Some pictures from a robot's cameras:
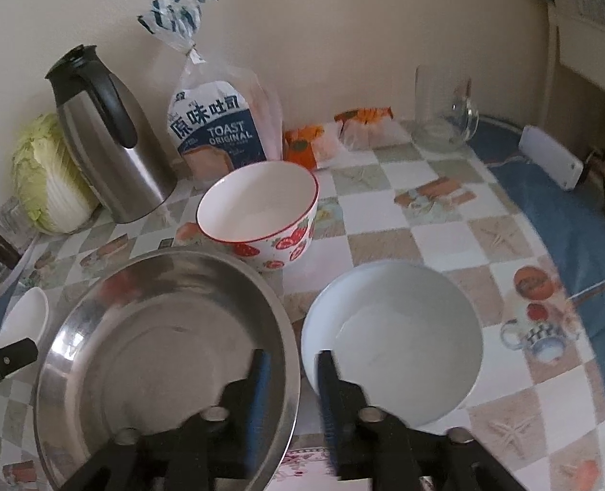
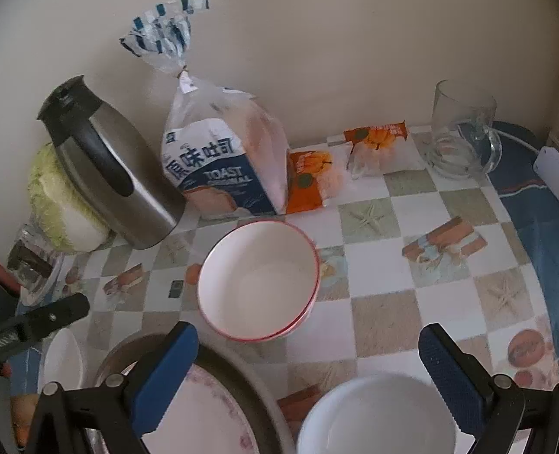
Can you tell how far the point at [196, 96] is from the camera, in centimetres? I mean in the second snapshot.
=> Approx. 26 centimetres.
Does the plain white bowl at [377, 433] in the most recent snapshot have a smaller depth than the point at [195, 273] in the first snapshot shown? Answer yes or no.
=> Yes.
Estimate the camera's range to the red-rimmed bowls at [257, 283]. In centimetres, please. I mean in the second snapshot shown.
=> Approx. 27 centimetres.
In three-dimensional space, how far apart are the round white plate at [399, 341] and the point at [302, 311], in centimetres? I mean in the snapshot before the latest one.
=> Approx. 9 centimetres.
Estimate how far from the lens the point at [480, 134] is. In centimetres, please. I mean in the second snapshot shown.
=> Approx. 23 centimetres.
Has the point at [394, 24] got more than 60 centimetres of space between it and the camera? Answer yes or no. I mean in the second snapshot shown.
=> No.
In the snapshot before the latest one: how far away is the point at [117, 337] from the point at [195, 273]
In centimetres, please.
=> Approx. 10 centimetres.
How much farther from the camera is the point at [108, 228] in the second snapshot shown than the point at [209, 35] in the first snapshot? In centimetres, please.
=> 6 centimetres.
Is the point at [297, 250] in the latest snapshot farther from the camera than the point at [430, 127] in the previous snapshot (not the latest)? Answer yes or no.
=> No.
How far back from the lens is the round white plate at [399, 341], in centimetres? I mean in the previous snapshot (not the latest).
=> Approx. 19 centimetres.
